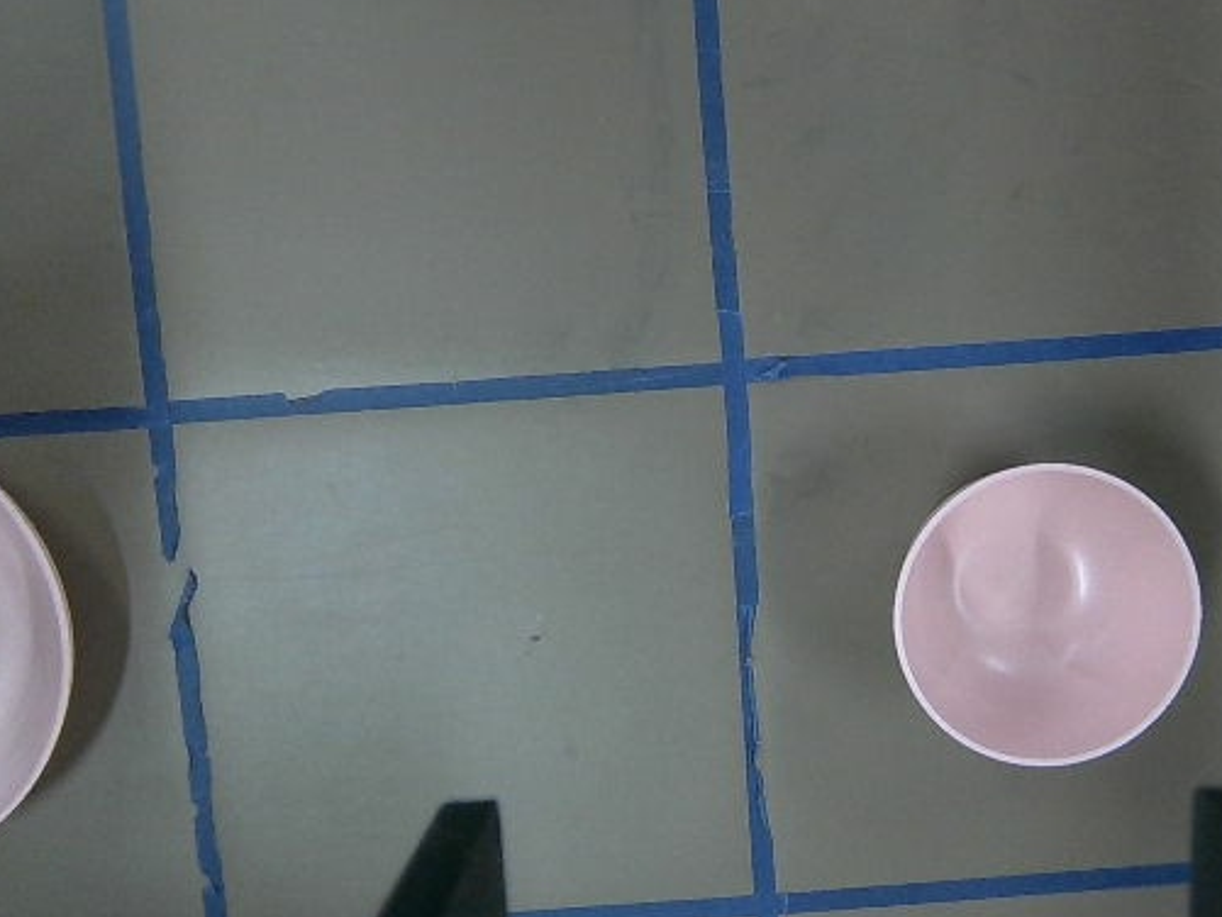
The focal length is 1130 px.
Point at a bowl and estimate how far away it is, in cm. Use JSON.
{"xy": [1047, 610], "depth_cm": 48.0}
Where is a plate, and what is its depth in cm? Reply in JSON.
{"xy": [23, 635], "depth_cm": 47.6}
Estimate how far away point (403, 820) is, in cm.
49.3
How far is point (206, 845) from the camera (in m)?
0.493
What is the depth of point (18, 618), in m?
0.476
